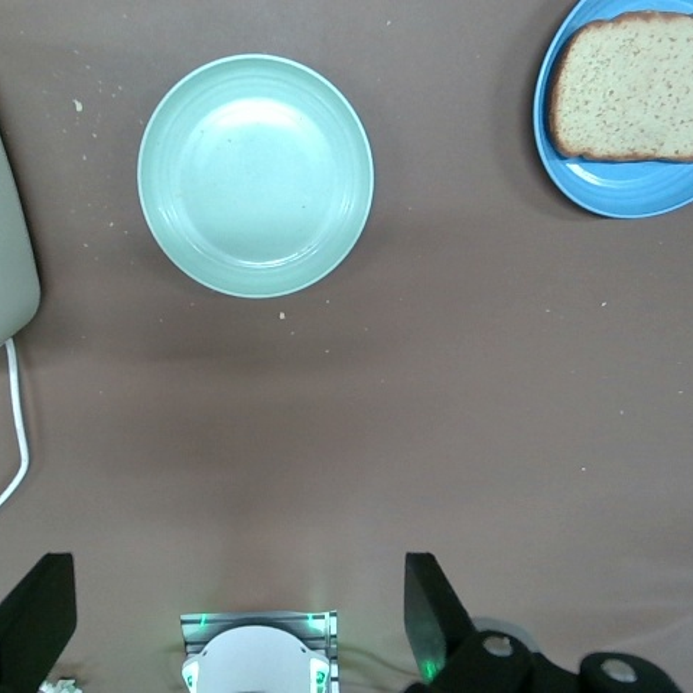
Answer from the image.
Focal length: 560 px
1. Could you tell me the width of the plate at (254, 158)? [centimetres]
20 cm
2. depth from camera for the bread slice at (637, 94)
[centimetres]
45 cm
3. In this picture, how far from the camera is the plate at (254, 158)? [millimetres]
481 mm
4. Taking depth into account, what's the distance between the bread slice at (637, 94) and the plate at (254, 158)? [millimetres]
314 mm
